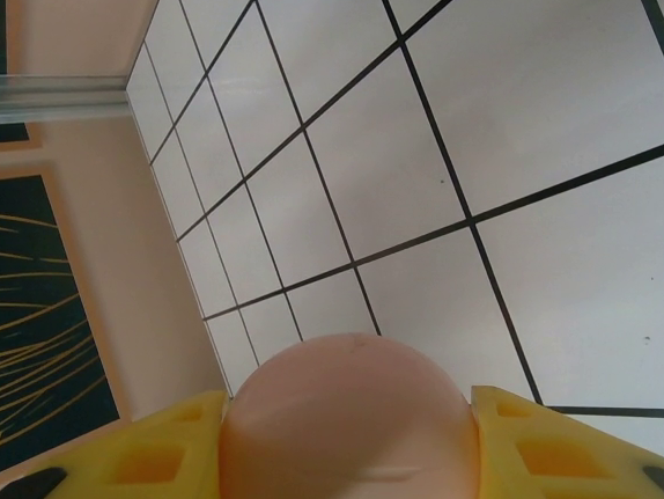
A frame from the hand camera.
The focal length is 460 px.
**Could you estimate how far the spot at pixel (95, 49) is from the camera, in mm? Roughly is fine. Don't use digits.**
five hundred thirty-three millimetres

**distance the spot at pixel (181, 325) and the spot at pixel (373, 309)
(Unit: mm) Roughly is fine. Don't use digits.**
three hundred sixty-eight millimetres

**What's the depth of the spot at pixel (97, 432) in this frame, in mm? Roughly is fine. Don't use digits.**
five hundred twenty-three millimetres

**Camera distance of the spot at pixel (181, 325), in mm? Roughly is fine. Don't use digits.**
five hundred ninety-three millimetres

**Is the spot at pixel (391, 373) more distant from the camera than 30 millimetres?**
yes

